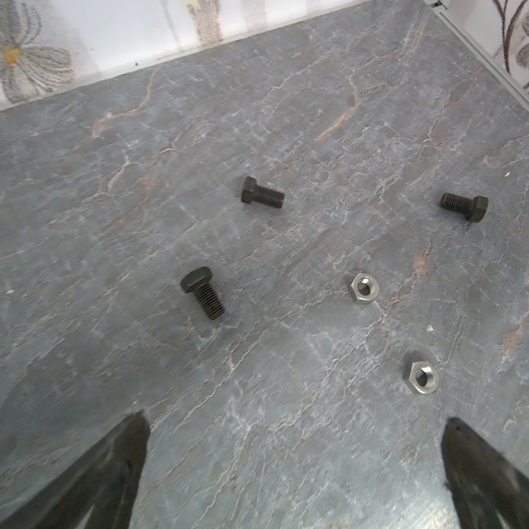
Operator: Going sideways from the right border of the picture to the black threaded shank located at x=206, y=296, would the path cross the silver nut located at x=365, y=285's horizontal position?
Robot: yes
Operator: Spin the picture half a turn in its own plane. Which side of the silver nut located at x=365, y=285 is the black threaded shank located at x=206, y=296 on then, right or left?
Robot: right
